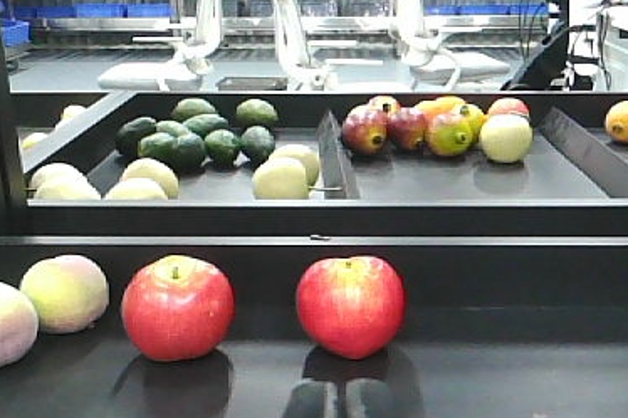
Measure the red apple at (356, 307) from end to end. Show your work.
Actual span ~ 9.5 cm
Edges: (298, 307), (403, 307)
Apparent span = 403 - 298 = 105 px
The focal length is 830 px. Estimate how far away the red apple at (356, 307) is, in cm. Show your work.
Distance from the camera = focal length * actual span / apparent span = 830 * 9.5 / 105 = 75.1 cm
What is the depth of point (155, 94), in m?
1.610
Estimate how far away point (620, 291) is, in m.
0.850
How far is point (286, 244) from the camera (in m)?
0.838
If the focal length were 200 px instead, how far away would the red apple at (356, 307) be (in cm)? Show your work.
Distance from the camera = focal length * actual span / apparent span = 200 * 9.5 / 105 = 18.1 cm
